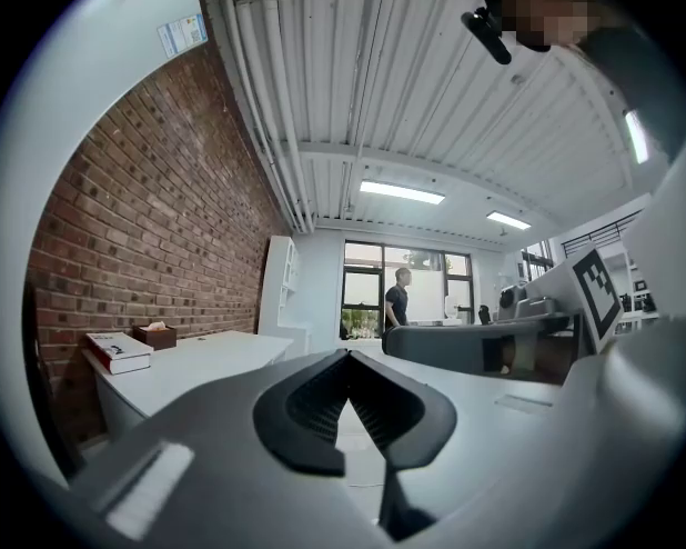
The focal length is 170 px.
Operator: Estimate how far the desk at pixel (204,360) lies from the spot at (440,271) in the physical scene.
Robot: approximately 4.64 metres
Operator: Am I right that the desk at pixel (204,360) is closer to the camera than the spot at (361,153), or not?
Robot: yes
Operator: In this picture, how far from the camera is the spot at (440,271)?
Robot: approximately 3.98 metres
Operator: which is deeper the spot at (214,280) or the spot at (259,231)
Robot: the spot at (259,231)
Operator: Range to the spot at (487,156)?
Robot: approximately 1.50 metres
Operator: Estimate the true distance between the spot at (253,189) and the spot at (361,153).
Robot: approximately 1.27 metres
Operator: If I'm looking through this camera, how far away is the spot at (253,189)?
Robot: approximately 1.60 metres
Operator: Can you estimate how far the spot at (270,249) is from the spot at (214,280)?
Robot: approximately 1.05 metres
